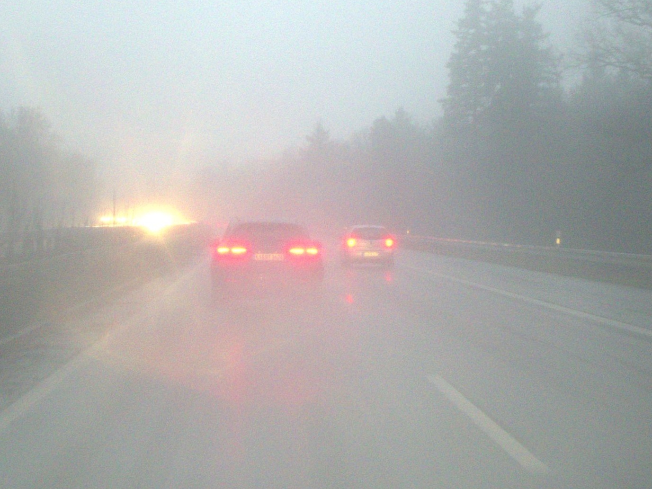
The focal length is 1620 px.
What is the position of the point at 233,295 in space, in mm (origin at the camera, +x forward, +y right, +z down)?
(25237, -1443, 786)

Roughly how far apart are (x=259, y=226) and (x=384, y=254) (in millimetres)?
27048

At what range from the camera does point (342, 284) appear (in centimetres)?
2556

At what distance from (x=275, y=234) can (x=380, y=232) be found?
26970 mm

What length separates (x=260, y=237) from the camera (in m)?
25.3

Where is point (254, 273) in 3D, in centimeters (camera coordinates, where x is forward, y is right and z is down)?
(2524, -110, 44)

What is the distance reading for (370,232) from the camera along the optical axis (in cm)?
5244

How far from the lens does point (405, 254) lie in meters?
52.3

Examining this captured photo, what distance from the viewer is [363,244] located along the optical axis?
52.3 m

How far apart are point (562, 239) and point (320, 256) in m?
29.1

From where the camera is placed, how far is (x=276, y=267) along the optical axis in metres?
25.3

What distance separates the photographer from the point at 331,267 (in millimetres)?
25313

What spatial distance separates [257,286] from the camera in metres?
25.3

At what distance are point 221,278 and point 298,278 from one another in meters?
1.20

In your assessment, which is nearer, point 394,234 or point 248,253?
point 248,253

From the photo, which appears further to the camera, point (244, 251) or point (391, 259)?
point (391, 259)

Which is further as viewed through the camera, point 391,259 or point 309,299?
point 391,259

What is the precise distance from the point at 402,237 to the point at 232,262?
27.2 meters

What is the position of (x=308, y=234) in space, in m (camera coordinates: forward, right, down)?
(25.37, -0.27, -0.15)

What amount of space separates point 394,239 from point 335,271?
88.8 feet

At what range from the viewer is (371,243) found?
172ft
